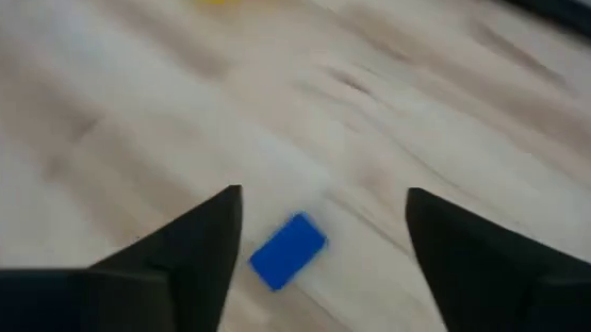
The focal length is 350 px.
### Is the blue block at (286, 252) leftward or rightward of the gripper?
left

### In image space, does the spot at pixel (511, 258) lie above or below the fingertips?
below

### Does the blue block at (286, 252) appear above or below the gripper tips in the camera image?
below

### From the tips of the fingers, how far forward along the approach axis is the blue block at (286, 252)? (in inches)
approximately 5.5 inches

